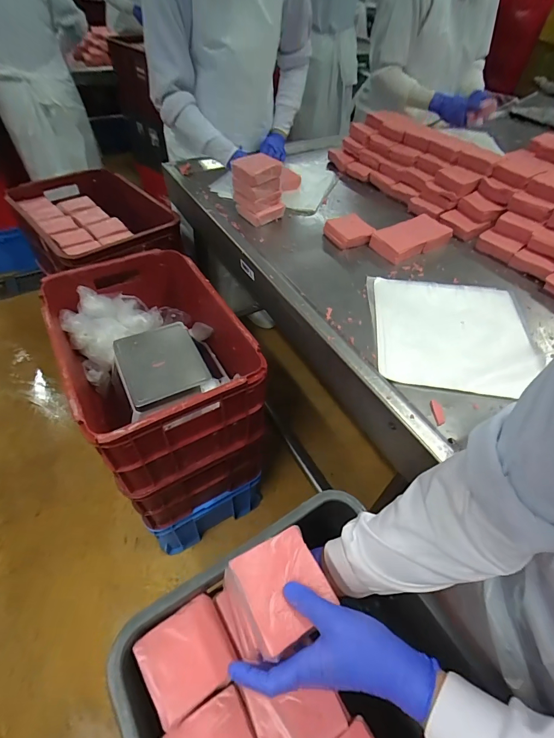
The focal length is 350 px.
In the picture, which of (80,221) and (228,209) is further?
(80,221)

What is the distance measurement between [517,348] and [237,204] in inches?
28.20

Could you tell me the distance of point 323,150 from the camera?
3.752 ft

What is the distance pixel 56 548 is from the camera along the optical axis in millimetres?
1152

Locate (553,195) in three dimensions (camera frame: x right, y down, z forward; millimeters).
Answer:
(638, -402, 815)

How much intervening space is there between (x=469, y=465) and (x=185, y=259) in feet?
2.758

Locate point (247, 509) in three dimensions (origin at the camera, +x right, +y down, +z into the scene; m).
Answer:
(-0.104, 0.491, 1.236)

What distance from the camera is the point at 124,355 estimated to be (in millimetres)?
803

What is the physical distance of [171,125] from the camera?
1018 mm

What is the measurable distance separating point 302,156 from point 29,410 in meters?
1.467

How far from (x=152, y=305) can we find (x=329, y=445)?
77.5 centimetres

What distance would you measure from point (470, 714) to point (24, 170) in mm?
2616

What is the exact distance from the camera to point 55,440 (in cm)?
134.7

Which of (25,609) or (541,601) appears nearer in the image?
(541,601)

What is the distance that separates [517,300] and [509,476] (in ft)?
1.993

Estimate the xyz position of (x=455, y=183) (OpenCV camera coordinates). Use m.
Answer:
(0.458, -0.476, 0.906)

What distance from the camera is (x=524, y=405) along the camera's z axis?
11.26 inches

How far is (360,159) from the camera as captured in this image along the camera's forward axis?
109.1 cm

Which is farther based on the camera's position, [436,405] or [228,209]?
[228,209]

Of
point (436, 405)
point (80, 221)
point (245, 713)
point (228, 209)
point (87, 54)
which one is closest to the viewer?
point (245, 713)

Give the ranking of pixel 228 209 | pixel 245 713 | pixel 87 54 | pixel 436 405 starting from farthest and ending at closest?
1. pixel 87 54
2. pixel 228 209
3. pixel 436 405
4. pixel 245 713

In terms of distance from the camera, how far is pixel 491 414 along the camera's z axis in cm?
56.4

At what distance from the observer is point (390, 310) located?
71.6cm
